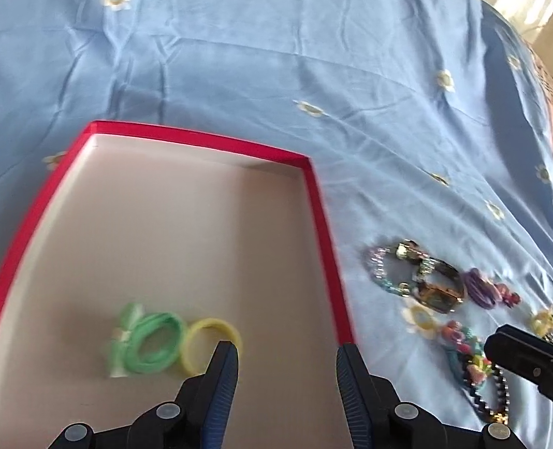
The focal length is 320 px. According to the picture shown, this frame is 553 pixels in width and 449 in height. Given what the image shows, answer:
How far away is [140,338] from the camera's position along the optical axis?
5.92 inches

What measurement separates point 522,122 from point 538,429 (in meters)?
0.673

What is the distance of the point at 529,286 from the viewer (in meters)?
0.330

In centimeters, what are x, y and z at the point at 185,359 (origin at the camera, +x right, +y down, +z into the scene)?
(-5.1, 7.3, 16.1)

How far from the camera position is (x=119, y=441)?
0.061m

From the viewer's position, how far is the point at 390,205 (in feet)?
1.071

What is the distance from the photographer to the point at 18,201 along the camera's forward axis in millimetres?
190

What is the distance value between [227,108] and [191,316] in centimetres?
26.1

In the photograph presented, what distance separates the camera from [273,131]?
0.346m

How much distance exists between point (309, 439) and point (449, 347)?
0.144 meters

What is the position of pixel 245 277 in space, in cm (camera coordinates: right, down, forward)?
(-2.1, 3.6, 21.6)

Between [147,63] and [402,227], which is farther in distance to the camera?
[147,63]

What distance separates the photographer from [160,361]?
0.147 m

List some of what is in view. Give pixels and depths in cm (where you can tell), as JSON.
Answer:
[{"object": "beaded bracelet", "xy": [381, 266]}, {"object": "gold watch", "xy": [438, 286], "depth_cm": 25.0}, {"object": "yellow ring tie", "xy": [211, 344]}, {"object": "red-rimmed tray", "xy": [325, 240], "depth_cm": 23.6}]

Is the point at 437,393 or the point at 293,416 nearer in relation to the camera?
the point at 293,416

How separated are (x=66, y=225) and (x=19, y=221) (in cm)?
4.0

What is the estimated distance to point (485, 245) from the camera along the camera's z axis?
34.1cm

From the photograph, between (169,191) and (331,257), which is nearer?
(331,257)
